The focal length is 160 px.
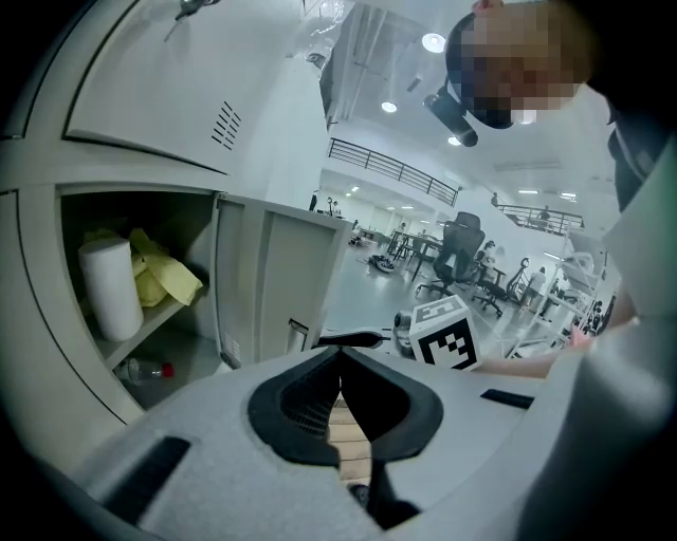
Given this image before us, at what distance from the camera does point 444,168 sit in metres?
4.815

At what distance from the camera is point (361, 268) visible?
2680 millimetres

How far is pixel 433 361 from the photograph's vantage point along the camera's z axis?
123 mm

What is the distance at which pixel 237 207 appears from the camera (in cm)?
21.6

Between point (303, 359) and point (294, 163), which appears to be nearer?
point (303, 359)

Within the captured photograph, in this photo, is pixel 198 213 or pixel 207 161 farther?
pixel 198 213

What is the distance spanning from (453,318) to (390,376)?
0.319 feet

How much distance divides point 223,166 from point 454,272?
2.198m

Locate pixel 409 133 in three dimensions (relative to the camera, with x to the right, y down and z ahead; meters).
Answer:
(2.576, -4.887, 4.435)

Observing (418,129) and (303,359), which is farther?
(418,129)

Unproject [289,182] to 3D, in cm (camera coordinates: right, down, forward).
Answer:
(-13.9, -24.3, 40.5)

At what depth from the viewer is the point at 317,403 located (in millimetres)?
74

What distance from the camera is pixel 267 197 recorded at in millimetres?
308

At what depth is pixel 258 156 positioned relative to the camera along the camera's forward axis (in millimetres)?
269

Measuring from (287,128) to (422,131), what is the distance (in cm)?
691.4

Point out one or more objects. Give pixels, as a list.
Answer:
- yellow cloth [160,269]
- paper roll [109,286]

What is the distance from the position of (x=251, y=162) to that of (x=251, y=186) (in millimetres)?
52

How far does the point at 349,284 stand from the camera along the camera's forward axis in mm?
2026
